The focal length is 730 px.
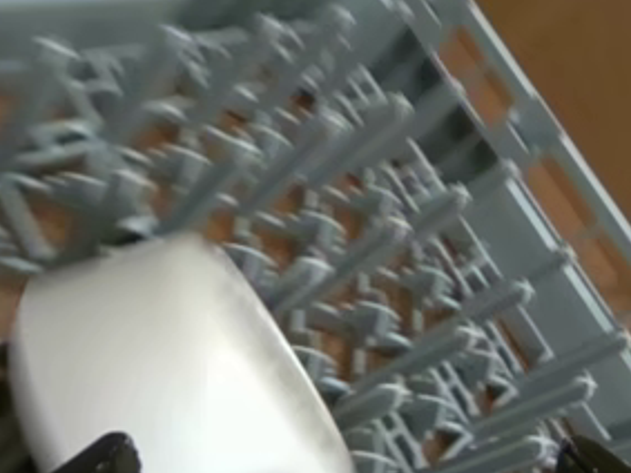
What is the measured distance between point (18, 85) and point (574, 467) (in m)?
0.27

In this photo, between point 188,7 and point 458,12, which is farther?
point 458,12

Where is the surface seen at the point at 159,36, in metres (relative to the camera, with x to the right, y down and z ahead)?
(-0.076, -0.098, 0.353)

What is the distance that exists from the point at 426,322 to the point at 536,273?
7.9 cm

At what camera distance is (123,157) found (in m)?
0.33

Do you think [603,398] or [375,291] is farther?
[603,398]

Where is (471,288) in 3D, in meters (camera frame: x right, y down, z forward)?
(0.095, 0.032, 0.437)

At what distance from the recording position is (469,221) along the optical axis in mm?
451

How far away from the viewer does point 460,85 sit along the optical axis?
1.428 feet

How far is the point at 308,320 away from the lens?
1.176 ft

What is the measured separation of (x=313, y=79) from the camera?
43.5 cm

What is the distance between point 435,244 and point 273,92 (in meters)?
0.13

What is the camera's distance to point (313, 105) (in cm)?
43.7

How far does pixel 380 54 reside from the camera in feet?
1.51

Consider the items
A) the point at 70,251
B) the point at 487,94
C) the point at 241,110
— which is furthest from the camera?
the point at 487,94

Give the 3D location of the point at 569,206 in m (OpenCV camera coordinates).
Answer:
(0.153, -0.018, 0.430)

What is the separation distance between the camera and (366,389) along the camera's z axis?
324 millimetres

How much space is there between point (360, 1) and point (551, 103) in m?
0.21

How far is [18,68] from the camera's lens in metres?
0.30

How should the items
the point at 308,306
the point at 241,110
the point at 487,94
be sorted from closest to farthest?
the point at 308,306 < the point at 241,110 < the point at 487,94

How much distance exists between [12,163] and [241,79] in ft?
0.43

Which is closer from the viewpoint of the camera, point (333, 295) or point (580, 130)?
point (333, 295)

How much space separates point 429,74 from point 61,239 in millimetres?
252
